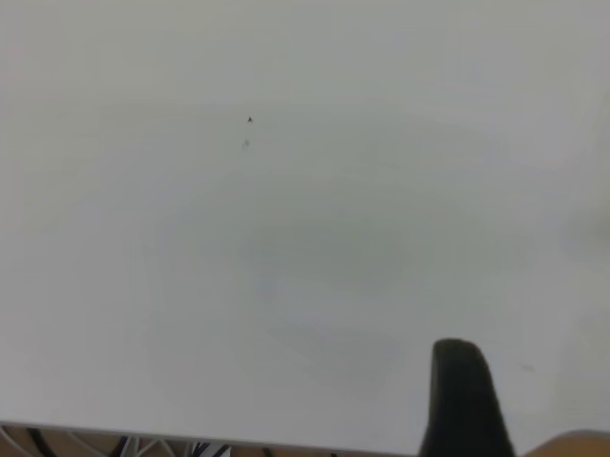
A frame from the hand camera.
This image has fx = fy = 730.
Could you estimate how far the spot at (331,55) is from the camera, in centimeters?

59.9 centimeters

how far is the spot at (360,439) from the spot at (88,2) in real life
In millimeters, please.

422 millimeters

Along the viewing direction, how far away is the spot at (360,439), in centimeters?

46.4 centimeters

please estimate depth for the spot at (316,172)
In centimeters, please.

55.0 centimeters

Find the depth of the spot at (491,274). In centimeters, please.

51.0 centimeters

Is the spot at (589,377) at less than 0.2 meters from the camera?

no

